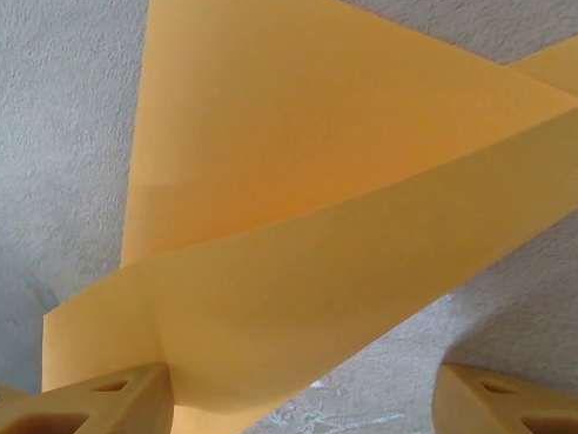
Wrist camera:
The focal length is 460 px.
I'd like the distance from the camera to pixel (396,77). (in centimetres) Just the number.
6.8
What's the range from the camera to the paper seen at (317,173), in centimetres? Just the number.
7.7
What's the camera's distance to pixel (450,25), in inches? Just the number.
2.5
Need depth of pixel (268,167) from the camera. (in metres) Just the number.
0.081
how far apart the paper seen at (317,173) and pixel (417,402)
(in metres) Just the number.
0.054
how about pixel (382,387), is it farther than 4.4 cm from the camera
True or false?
true
